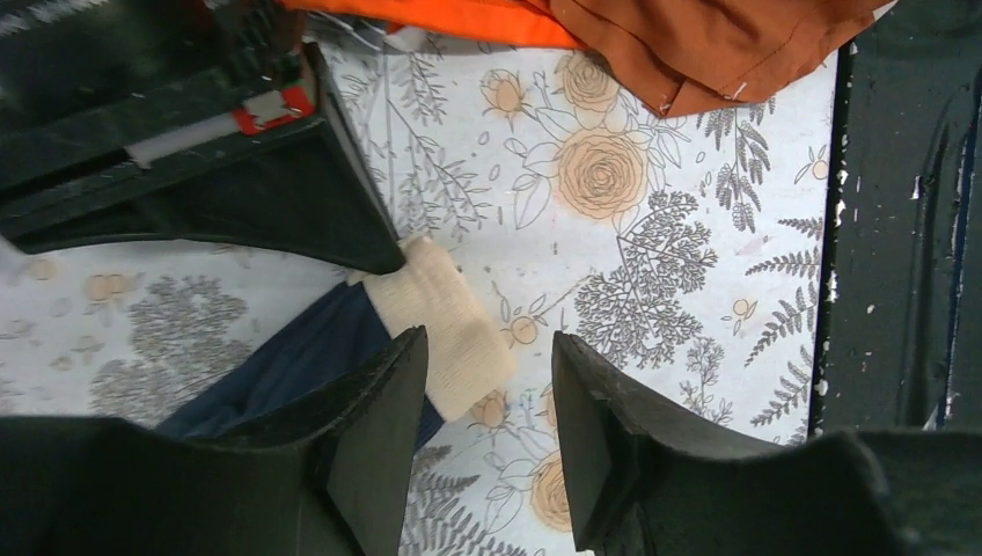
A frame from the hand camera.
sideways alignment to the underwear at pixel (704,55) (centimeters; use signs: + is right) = 9.1
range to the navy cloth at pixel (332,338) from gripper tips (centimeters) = 8.9
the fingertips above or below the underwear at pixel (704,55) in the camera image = below
